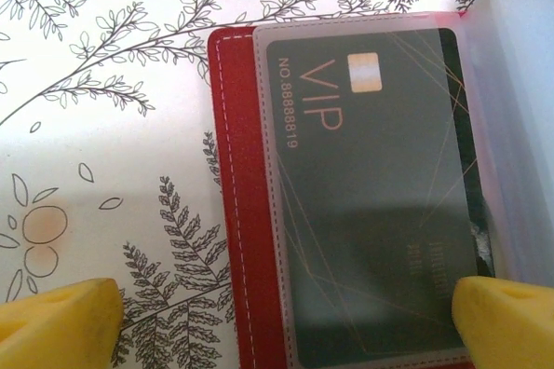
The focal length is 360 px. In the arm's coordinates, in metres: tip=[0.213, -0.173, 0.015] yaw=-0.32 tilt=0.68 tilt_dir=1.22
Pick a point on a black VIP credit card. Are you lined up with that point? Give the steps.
Black VIP credit card: pixel (380, 214)
Going straight down, the gripper lands at: (300, 292)
Offset right in the picture ~ 0.021 m
Offset up in the picture ~ 0.020 m
Picture right, in the arm's axes = (cos(yaw), sin(yaw)) = (cos(-0.32), sin(-0.32)) = (0.949, -0.315)
Picture up, in the arm's axes = (-sin(yaw), cos(yaw)) = (0.315, 0.949)
Move = offset right * picture right + offset up * picture up = 0.021 * (0.949, -0.315) + 0.020 * (0.315, 0.949) = (0.026, 0.012) m
New position = tip + move = (0.213, -0.173) + (0.026, 0.012) = (0.239, -0.161) m
Length of the move = sqrt(0.026**2 + 0.012**2) = 0.029 m
Lined up (within 0.02 m)? 0.029 >= 0.02, so no
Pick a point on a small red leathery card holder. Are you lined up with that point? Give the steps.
Small red leathery card holder: pixel (295, 338)
Going straight down, the gripper lands at: (300, 292)
Offset right in the picture ~ -0.002 m
Offset up in the picture ~ -0.011 m
Picture right, in the arm's axes = (cos(yaw), sin(yaw)) = (cos(-0.32), sin(-0.32)) = (0.949, -0.315)
Picture up, in the arm's axes = (-sin(yaw), cos(yaw)) = (0.315, 0.949)
Move = offset right * picture right + offset up * picture up = -0.002 * (0.949, -0.315) + (-0.011) * (0.315, 0.949) = (-0.005, -0.010) m
New position = tip + move = (0.213, -0.173) + (-0.005, -0.010) = (0.208, -0.183) m
Length of the move = sqrt((-0.005)**2 + (-0.010)**2) = 0.011 m
Lined up (within 0.02 m)? 0.011 < 0.02, so yes
